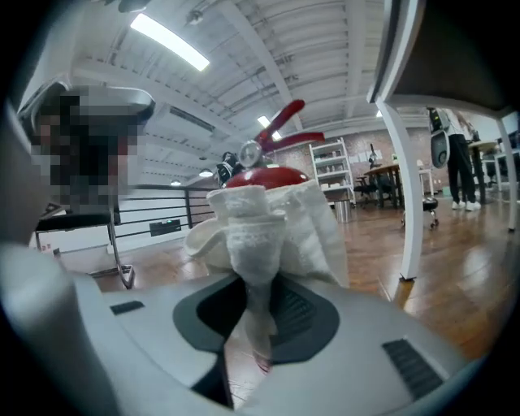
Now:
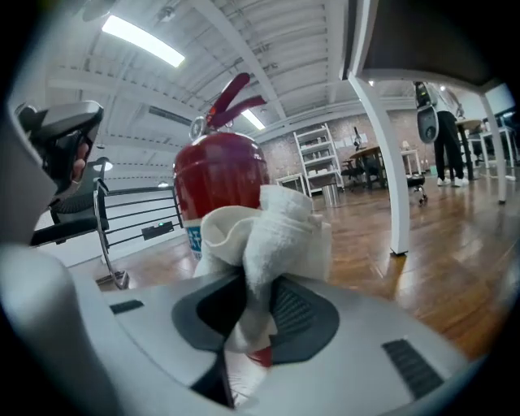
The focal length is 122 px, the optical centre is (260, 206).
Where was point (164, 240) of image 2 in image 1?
[171, 238]
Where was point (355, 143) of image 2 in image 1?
[370, 159]
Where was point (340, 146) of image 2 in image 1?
[355, 161]
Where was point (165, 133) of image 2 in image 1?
[183, 134]
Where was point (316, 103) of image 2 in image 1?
[333, 117]
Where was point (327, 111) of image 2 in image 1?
[343, 125]
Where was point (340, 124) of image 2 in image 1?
[355, 139]
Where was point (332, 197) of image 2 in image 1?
[344, 213]
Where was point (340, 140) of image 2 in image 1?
[354, 155]
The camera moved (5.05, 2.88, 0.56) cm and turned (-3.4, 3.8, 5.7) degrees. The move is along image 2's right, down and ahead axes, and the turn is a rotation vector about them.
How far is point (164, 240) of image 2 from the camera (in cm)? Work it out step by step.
Match in image 1: (171, 238)
Lens distortion: too large to triangulate
Depth by eye: about 187.7 cm
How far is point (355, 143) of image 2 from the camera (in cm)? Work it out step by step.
Match in image 1: (370, 159)
Lens distortion: too large to triangulate
Depth by eye: about 248.9 cm
